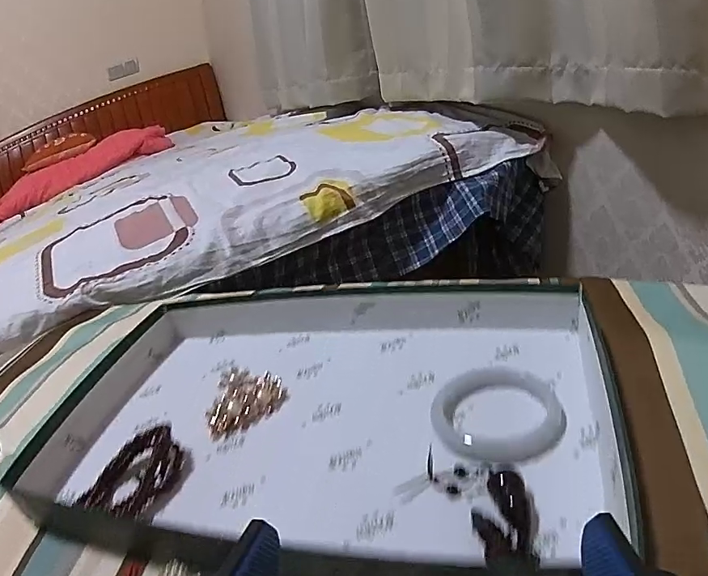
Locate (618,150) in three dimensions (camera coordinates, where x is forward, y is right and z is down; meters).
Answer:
(0.776, 0.453, -0.270)

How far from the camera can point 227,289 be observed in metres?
0.70

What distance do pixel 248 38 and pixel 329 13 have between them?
43.19 inches

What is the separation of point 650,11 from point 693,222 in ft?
1.19

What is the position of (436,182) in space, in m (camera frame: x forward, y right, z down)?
(0.828, 0.135, -0.182)

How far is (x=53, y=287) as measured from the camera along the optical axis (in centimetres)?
62.0

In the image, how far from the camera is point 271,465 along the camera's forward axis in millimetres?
250

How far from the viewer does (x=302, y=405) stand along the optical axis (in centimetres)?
29.2

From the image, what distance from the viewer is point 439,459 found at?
0.23m

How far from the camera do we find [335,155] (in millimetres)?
871

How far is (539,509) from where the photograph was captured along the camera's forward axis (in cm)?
18.9

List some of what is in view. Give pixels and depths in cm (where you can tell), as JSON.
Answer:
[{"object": "dark red bead string", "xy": [140, 474]}, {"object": "patterned quilt", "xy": [160, 219], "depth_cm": 75.0}, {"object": "white bangle", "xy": [498, 422]}, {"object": "shallow white-lined tray", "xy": [614, 398], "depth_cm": 20.2}]

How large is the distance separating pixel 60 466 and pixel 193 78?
265.0cm

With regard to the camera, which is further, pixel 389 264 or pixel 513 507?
pixel 389 264

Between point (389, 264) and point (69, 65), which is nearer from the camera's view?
point (389, 264)

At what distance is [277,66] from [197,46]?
1337 millimetres

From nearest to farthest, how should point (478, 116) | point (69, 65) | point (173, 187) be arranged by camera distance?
point (173, 187) → point (478, 116) → point (69, 65)

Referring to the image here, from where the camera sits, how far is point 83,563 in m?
0.20
